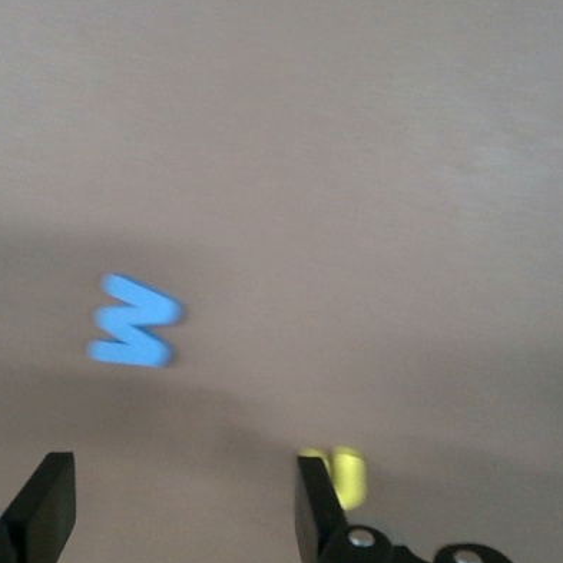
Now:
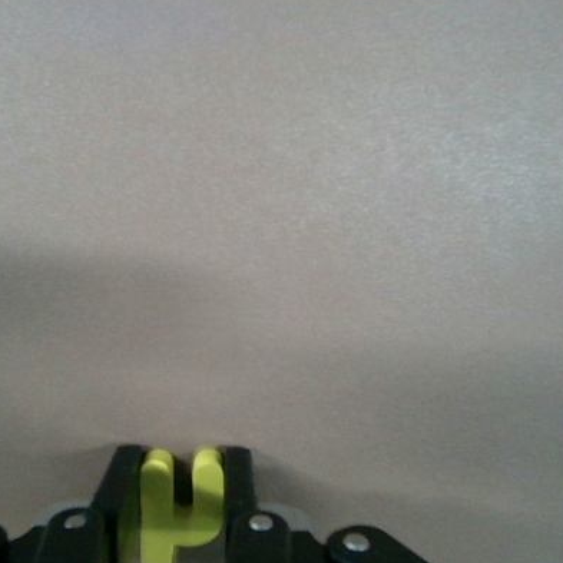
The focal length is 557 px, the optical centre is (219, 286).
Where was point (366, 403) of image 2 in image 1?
[448, 425]
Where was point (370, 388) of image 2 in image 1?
[452, 416]
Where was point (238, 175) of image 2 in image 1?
[371, 280]
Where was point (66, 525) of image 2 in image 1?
on the gripper
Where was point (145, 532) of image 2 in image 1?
[305, 499]
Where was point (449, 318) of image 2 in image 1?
[506, 373]
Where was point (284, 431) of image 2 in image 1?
[394, 441]
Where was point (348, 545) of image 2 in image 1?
on the gripper
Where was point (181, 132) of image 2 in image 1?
[335, 253]
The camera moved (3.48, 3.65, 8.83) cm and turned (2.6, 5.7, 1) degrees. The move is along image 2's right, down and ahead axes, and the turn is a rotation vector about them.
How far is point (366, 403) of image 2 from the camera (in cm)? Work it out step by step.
Match in image 1: (448, 425)
Lens distortion: small
Without the rotation = (448, 425) rotated by (-2.6, -5.7, -1) degrees = (390, 443)
Parallax in y = 443 − 403 = 40 px
Pixels from centre = 443 − 286 = 157 px
Depth = (focal length × move down − pixels from centre × move ahead) ÷ parallax = (557 × 3.65 − 157 × 8.83) ÷ 40 = (2033.05 − 1386.31) ÷ 40 = 646.74 ÷ 40 = 16.2 cm
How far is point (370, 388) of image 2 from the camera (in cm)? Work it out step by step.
Match in image 1: (452, 416)
Lens distortion: small
Without the rotation = (452, 416) rotated by (-2.6, -5.7, -1) degrees = (394, 434)
Parallax in y = 434 − 388 = 46 px
Pixels from centre = 434 − 286 = 148 px
Depth = (focal length × move down − pixels from centre × move ahead) ÷ parallax = (557 × 3.65 − 148 × 8.83) ÷ 46 = (2033.05 − 1306.84) ÷ 46 = 726.21 ÷ 46 = 15.8 cm
